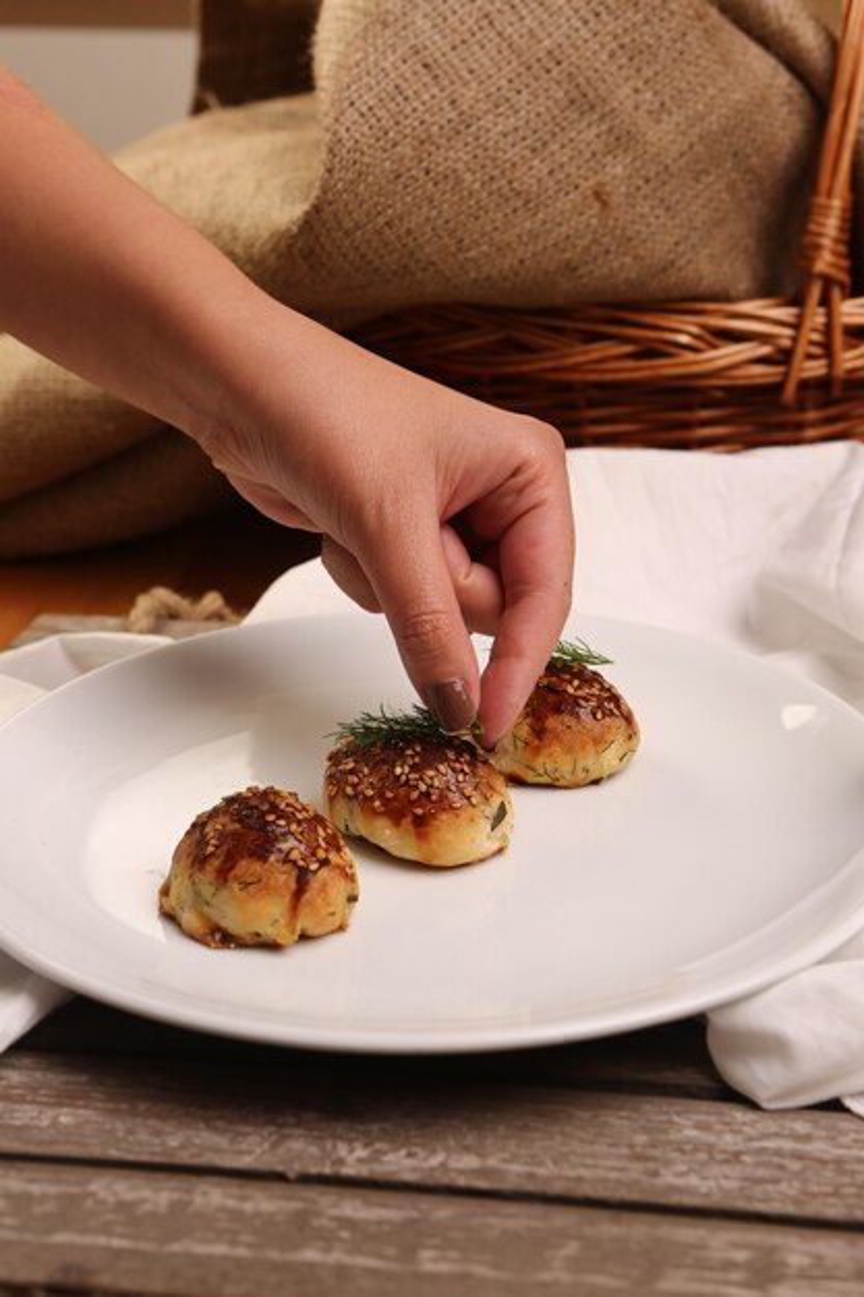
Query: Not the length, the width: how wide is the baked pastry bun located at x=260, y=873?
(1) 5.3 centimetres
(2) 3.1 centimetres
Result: 1
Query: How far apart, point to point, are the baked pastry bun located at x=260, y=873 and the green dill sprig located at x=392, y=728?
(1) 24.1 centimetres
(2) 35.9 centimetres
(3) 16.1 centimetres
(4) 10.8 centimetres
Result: 4
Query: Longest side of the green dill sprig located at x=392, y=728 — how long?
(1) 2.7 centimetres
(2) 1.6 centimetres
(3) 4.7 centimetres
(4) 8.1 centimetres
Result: 3
